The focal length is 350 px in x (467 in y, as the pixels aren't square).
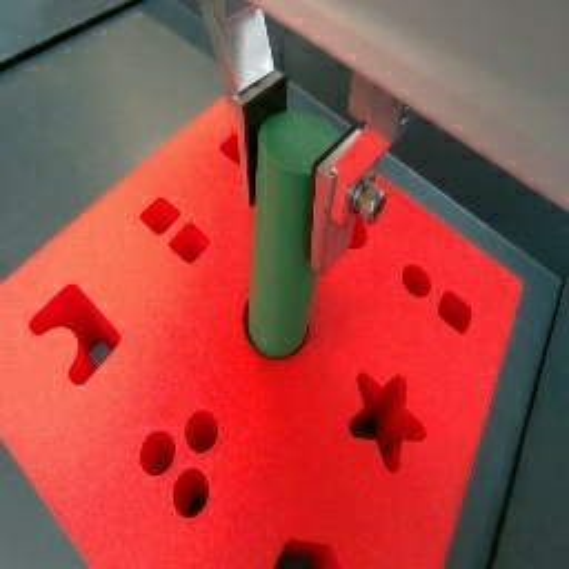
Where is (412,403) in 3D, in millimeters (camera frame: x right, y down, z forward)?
(68, 45, 175)

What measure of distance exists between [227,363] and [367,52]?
0.128 metres

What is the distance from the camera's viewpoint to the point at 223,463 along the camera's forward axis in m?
0.153

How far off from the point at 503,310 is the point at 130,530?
215 millimetres

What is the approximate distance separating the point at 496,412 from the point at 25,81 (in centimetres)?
45.1

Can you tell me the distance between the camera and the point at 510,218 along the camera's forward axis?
0.291 meters

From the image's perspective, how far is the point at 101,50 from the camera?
0.361 meters

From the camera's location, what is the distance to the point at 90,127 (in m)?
0.310

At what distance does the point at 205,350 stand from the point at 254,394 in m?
0.030

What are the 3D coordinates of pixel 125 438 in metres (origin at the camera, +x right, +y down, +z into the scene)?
(-0.068, 0.052, 0.153)

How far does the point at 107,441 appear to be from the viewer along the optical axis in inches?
5.99

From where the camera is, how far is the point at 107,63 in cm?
35.2

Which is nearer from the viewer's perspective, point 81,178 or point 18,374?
point 18,374

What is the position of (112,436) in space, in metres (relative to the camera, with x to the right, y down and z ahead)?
(-0.074, 0.051, 0.153)

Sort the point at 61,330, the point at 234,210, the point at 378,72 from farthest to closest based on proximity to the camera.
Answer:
the point at 234,210, the point at 61,330, the point at 378,72

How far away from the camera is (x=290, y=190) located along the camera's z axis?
12.3 cm

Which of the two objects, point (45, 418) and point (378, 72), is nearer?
point (378, 72)

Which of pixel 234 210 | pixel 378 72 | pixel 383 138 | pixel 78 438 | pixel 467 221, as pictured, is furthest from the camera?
pixel 467 221

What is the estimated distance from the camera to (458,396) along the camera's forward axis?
0.179 meters

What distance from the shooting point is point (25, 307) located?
17.5 cm

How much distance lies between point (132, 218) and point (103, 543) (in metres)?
0.129

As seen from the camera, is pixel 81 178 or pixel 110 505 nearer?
pixel 110 505

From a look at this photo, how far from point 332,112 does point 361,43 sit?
0.961 ft
